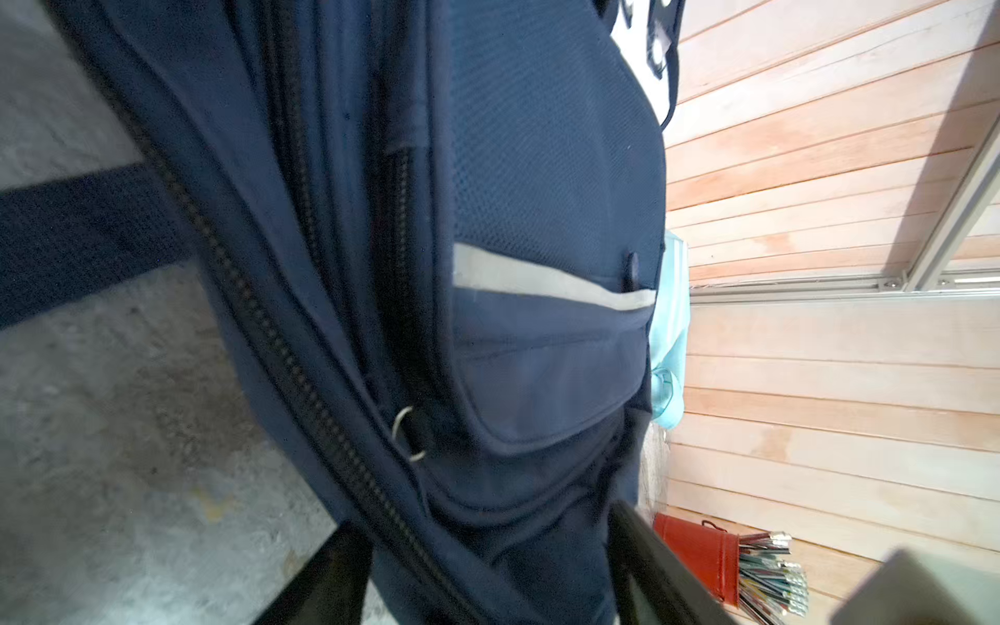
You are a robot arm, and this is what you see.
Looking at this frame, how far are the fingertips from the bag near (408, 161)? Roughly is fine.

About 86 mm.

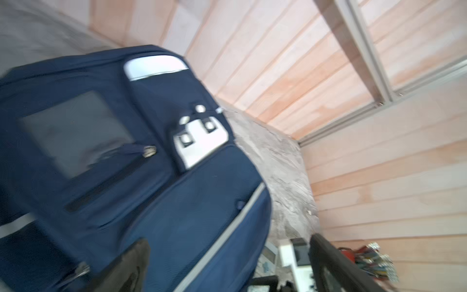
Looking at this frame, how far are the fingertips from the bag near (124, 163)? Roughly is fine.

About 182 mm.

